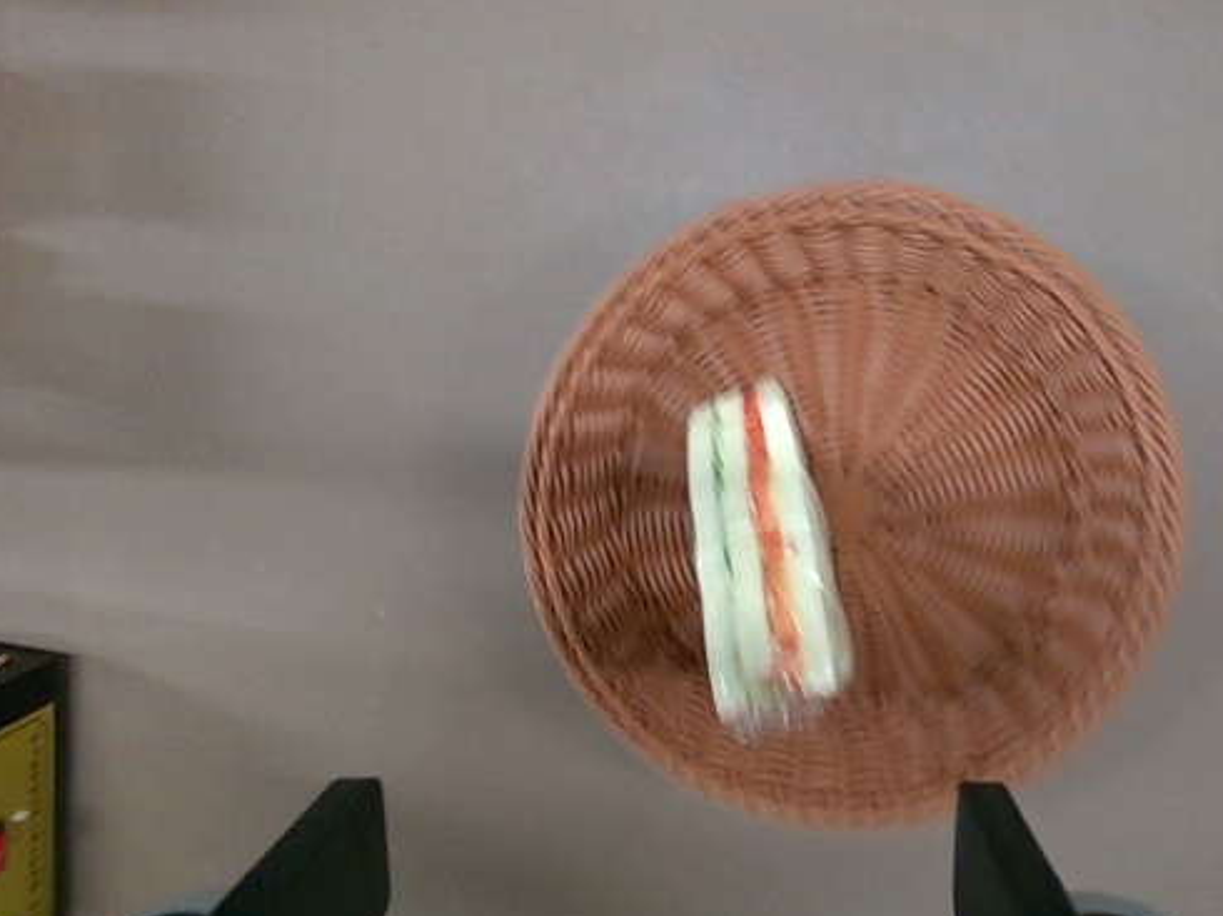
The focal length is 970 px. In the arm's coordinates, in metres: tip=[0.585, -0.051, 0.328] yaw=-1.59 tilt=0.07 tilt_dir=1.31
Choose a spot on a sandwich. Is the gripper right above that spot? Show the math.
Sandwich: pixel (764, 552)
Spot straight below the gripper: (755, 524)
Error right in the image ≈ 0.004 m
Error up in the image ≈ -0.011 m
Image right, in the arm's axes = (cos(yaw), sin(yaw)) = (cos(-1.59), sin(-1.59)) = (-0.019, -1.000)
Image up, in the arm's axes = (-sin(yaw), cos(yaw)) = (1.000, -0.019)
Move = error right * image right + error up * image up = 0.004 * (-0.019, -1.000) + (-0.011) * (1.000, -0.019) = (-0.011, -0.004) m
Target = tip + move = (0.585, -0.051) + (-0.011, -0.004) = (0.574, -0.055) m
Length of the move = sqrt((-0.011)^2 + (-0.004)^2) = 0.012 m
Lined up (within 0.02 m)? 0.012 < 0.02, so yes
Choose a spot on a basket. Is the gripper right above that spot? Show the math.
Basket: pixel (994, 500)
Spot straight below the gripper: (755, 524)
Error right in the image ≈ 0.111 m
Error up in the image ≈ -0.001 m
Image right, in the arm's axes = (cos(yaw), sin(yaw)) = (cos(-1.59), sin(-1.59)) = (-0.019, -1.000)
Image up, in the arm's axes = (-sin(yaw), cos(yaw)) = (1.000, -0.019)
Move = error right * image right + error up * image up = 0.111 * (-0.019, -1.000) + (-0.001) * (1.000, -0.019) = (-0.003, -0.111) m
Target = tip + move = (0.585, -0.051) + (-0.003, -0.111) = (0.582, -0.162) m
Length of the move = sqrt((-0.003)^2 + (-0.111)^2) = 0.111 m
Lined up (within 0.02 m)? 0.111 >= 0.02, so no
